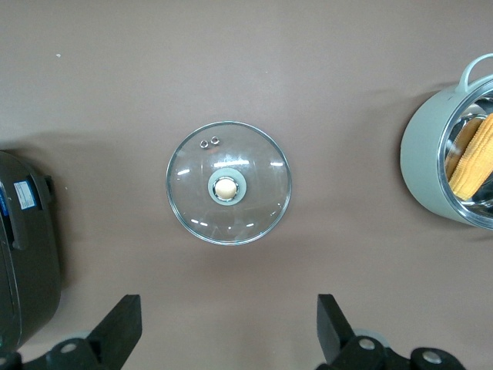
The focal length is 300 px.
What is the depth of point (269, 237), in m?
0.592
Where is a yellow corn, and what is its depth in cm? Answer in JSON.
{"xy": [474, 166], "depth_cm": 51.5}
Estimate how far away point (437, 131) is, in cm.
44.8
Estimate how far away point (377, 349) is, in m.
0.101
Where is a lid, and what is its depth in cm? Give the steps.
Pixel: (228, 176)
Edge pixels: (167, 183), (290, 183)
Apparent size = 290 - 167 = 123 px
Actual size ~ 23.7 cm
Depth = focal length * actual size / apparent size = 300 * 23.7 / 123 = 57.8 cm
